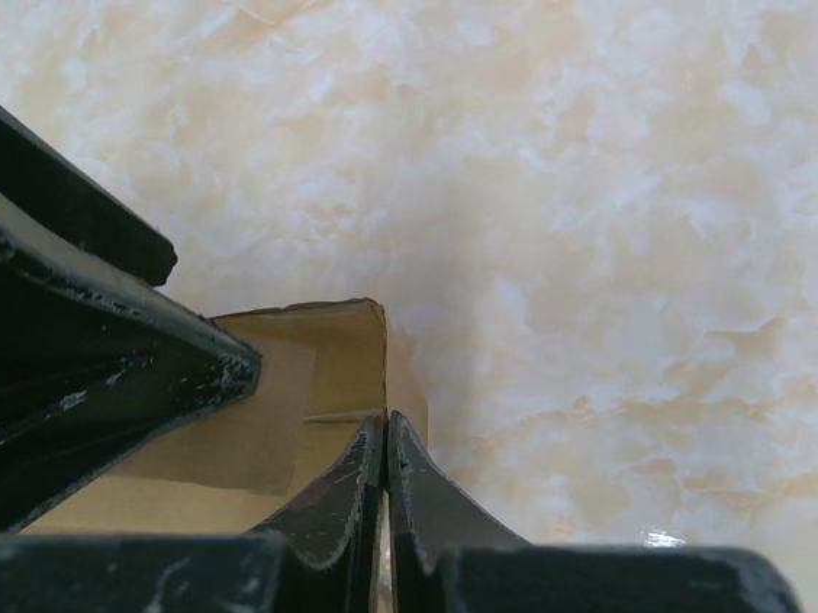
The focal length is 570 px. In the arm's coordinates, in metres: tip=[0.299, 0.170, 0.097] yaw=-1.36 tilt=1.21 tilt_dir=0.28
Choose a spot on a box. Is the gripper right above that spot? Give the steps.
Box: at (216, 474)
Where the gripper would land: (431, 471)
Error right in the image ≈ -0.043 m
Error up in the image ≈ -0.011 m
Image right, in the arm's axes = (cos(yaw), sin(yaw)) = (cos(-1.36), sin(-1.36)) = (0.209, -0.978)
Image up, in the arm's axes = (-sin(yaw), cos(yaw)) = (0.978, 0.209)
Move = error right * image right + error up * image up = -0.043 * (0.209, -0.978) + (-0.011) * (0.978, 0.209) = (-0.020, 0.040) m
Goal = tip + move = (0.299, 0.170) + (-0.020, 0.040) = (0.279, 0.210) m
Length of the move = sqrt((-0.020)^2 + 0.040^2) = 0.045 m
Lined up (within 0.02 m)? 0.045 >= 0.02, so no
